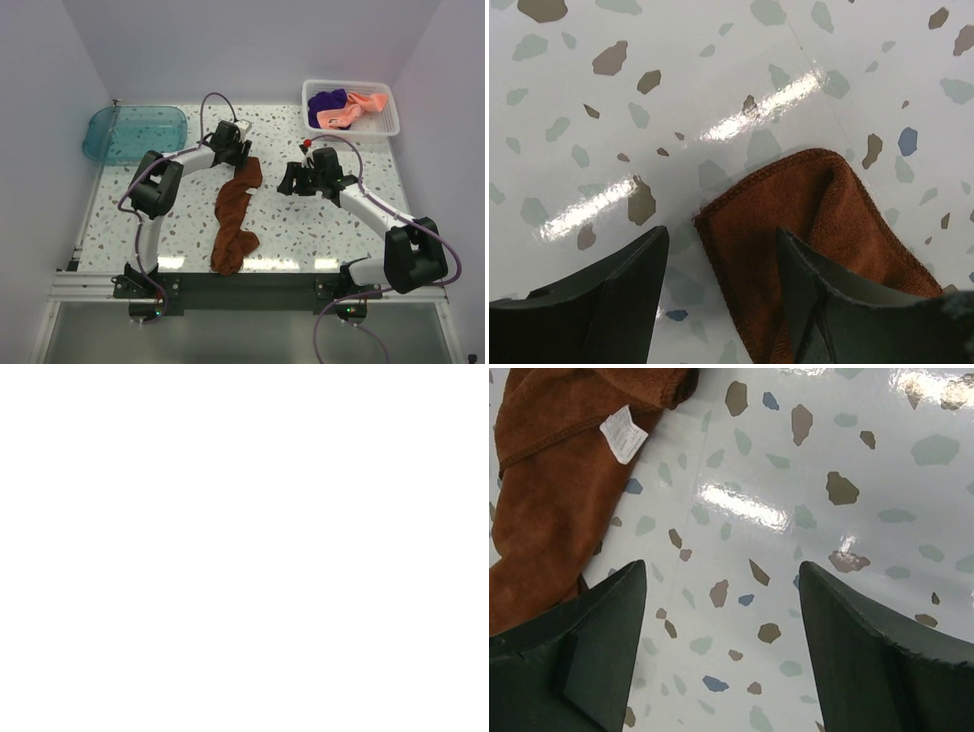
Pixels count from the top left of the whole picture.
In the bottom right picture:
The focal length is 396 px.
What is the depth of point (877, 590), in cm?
20.6
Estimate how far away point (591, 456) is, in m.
0.27
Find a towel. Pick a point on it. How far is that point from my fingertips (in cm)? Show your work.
Where the fingertips would meet: pixel (722, 571), depth: about 14.9 cm
Towel: pixel (587, 387), depth: about 24.3 cm
Forward = object depth - fingertip depth = 24.3 - 14.9 = 9.4 cm
Right of the fingertips: about -8.4 cm
Down from the fingertips: about -10.2 cm
Distance = sqrt(forward^2 + right^2 + down^2) = sqrt(9.4^2 + (-8.4)^2 + (-10.2)^2) = 16.2 cm
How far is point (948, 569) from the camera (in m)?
0.19
